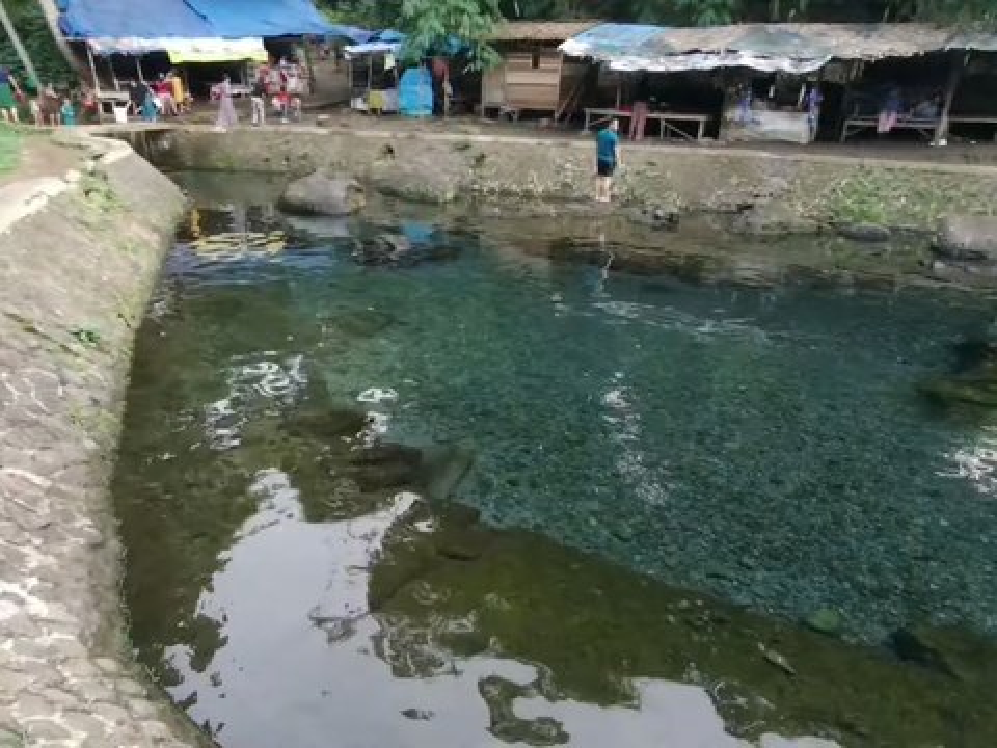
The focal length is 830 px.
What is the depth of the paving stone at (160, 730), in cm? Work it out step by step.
Edges: (141, 723), (175, 740)
Real size ≈ 32.1 cm
Apparent size = √((175 − 141)² + (740 − 723)²) = 38 px
Distance = focal length × real size ÷ apparent size = 830 × 32.1 ÷ 38 = 701.1 cm
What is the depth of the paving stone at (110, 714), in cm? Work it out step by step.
Edges: (91, 711), (130, 720)
Real size ≈ 32.0 cm
Apparent size = √((130 − 91)² + (720 − 711)²) = 40 px
Distance = focal length × real size ÷ apparent size = 830 × 32.0 ÷ 40 = 664.0 cm
